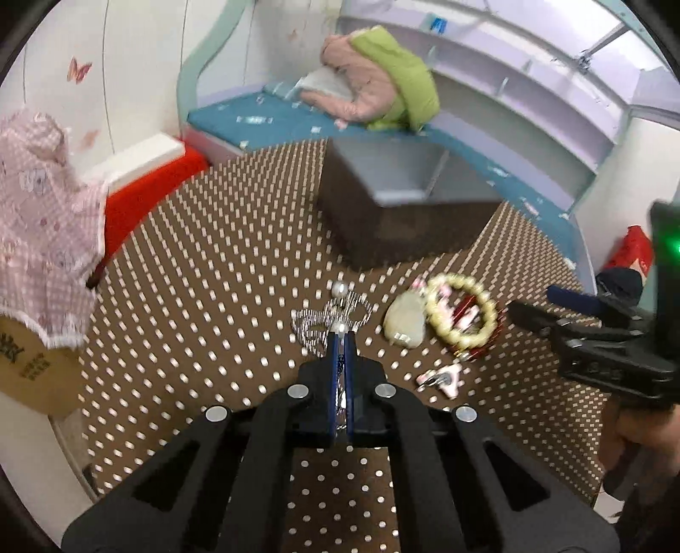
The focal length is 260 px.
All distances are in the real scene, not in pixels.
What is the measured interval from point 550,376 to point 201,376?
0.930 ft

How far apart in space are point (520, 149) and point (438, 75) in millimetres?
677

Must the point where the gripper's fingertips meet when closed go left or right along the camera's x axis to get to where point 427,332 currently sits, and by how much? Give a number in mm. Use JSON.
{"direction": "right", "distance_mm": 64}

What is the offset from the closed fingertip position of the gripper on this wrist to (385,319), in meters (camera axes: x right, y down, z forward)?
(0.030, -0.004, 0.042)

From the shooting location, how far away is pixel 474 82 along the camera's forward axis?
41.79 inches

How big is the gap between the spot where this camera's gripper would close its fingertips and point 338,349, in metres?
0.027

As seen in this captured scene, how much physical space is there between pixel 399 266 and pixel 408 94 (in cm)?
120.4

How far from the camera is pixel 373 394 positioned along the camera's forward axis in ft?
0.240

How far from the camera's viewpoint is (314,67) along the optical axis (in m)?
1.404

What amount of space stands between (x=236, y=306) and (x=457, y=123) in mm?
1709

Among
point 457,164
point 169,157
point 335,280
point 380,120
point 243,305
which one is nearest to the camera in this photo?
point 243,305

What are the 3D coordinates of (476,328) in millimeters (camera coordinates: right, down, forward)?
(110, 44, 187)

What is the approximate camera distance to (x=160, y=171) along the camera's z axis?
0.806 meters

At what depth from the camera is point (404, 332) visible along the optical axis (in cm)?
16.6

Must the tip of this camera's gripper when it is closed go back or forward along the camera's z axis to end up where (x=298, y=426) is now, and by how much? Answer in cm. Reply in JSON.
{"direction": "back", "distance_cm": 6.7}

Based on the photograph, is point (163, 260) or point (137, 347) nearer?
point (137, 347)

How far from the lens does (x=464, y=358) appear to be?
0.168 metres

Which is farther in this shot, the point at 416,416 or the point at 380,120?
the point at 380,120

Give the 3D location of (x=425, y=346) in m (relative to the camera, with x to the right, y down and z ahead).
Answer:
(0.060, 0.051, 0.173)

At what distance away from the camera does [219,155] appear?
942mm

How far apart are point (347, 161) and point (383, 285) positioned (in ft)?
0.315

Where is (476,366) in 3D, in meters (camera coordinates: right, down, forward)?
(0.103, 0.070, 0.168)

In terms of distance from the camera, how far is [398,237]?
0.183 m

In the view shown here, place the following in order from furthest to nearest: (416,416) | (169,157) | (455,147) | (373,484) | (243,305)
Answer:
(455,147) > (169,157) > (243,305) > (373,484) > (416,416)

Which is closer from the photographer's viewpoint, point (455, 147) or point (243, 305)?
point (243, 305)

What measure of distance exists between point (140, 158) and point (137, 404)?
111.4 cm

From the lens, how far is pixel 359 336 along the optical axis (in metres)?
0.169
